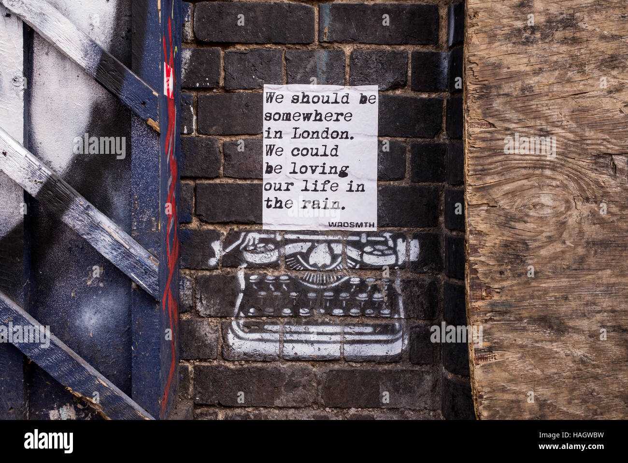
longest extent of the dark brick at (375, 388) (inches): 8.6
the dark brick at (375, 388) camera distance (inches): 36.0
